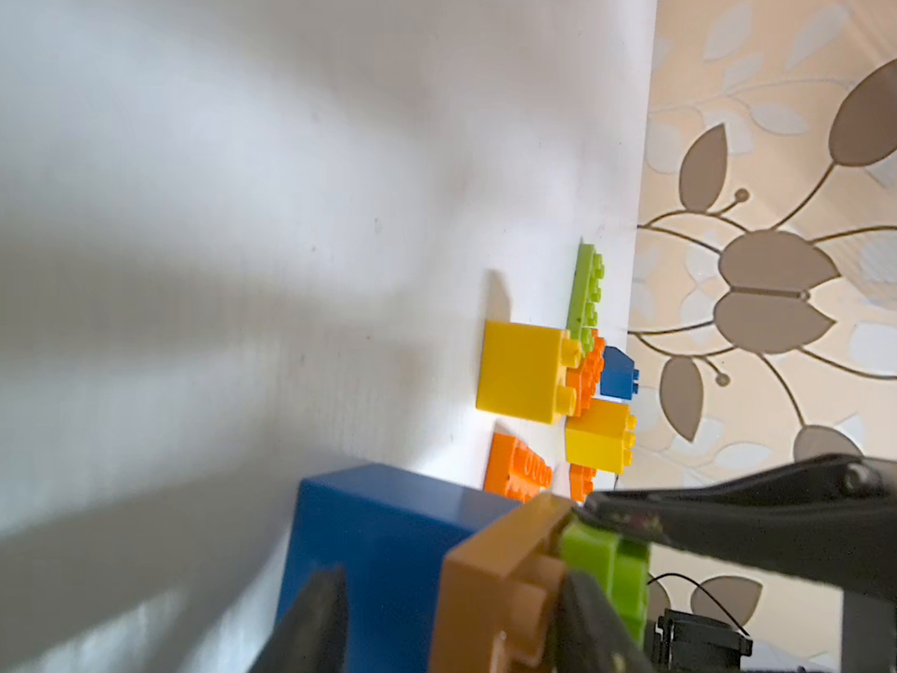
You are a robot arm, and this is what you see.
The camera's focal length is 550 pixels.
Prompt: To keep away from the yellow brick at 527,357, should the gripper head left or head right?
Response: left

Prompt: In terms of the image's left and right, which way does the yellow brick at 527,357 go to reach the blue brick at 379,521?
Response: left

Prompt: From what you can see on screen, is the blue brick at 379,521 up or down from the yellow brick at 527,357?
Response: down

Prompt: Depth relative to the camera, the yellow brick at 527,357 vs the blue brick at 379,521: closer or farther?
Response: farther

